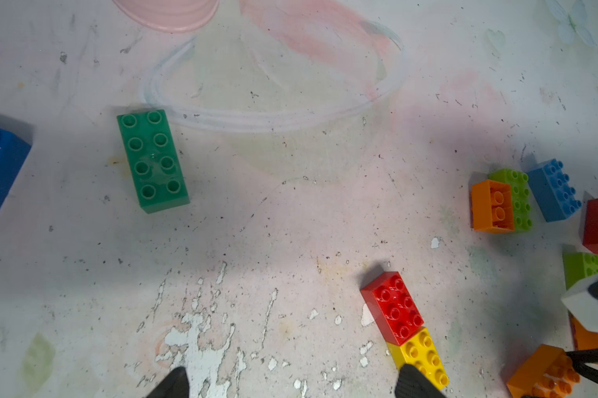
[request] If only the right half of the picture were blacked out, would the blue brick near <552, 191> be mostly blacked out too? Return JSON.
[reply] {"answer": "yes"}
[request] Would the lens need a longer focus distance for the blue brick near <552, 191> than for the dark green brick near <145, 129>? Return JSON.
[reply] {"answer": "yes"}
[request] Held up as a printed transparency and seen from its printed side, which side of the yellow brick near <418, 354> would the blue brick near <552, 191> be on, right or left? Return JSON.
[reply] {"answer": "right"}
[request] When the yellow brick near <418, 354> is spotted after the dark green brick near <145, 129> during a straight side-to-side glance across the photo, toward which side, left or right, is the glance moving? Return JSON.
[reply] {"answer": "right"}
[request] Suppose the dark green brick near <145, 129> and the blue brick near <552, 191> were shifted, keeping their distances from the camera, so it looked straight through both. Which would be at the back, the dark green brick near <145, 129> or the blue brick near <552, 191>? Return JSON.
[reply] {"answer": "the blue brick"}
